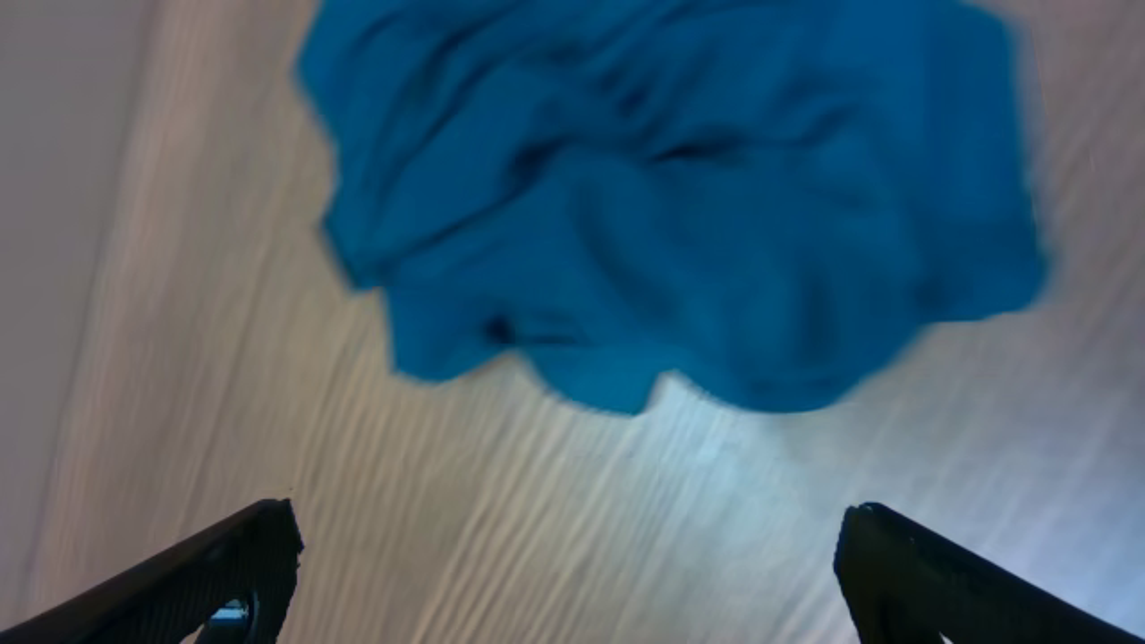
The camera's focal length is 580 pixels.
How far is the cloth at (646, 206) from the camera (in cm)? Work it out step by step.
Real size ~ 32.7 cm
Endpoints: (330, 206), (1029, 206)
Apparent size = 1029 - 330 = 699 px
Distance from the camera = focal length * real size / apparent size = 580 * 32.7 / 699 = 27.1 cm
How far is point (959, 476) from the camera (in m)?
0.232
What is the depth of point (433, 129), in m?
0.279
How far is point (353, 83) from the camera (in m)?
0.317
